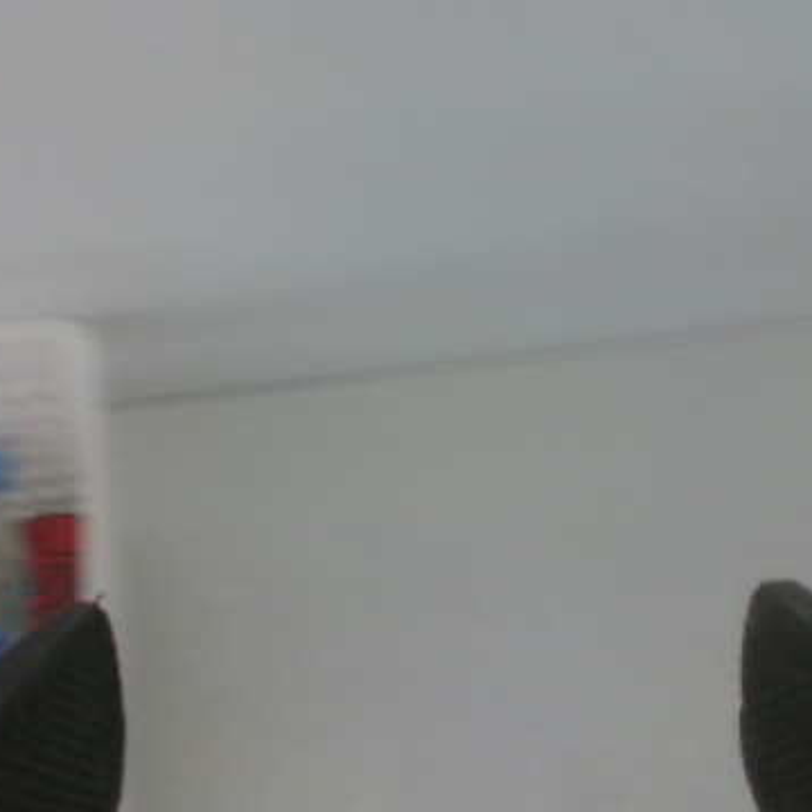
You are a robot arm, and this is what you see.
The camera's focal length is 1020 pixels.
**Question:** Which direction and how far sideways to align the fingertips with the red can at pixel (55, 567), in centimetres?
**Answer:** 17.7 centimetres left, approximately.

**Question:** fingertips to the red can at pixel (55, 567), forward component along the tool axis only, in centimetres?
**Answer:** 35.3 centimetres along the approach axis.

